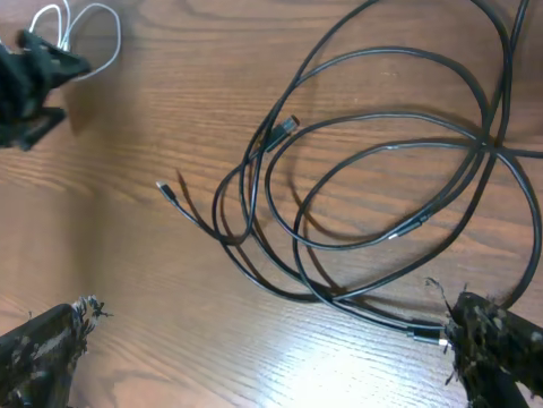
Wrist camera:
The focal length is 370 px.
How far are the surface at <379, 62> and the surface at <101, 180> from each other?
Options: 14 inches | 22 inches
14 inches
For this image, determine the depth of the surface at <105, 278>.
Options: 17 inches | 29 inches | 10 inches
17 inches
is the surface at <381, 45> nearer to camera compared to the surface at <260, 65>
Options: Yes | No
Yes
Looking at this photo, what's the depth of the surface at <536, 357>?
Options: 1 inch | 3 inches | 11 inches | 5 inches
3 inches
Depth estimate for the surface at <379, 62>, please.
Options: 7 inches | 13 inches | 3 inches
13 inches
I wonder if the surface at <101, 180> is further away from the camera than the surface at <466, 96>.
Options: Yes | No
Yes
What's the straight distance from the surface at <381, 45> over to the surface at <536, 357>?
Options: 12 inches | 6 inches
12 inches
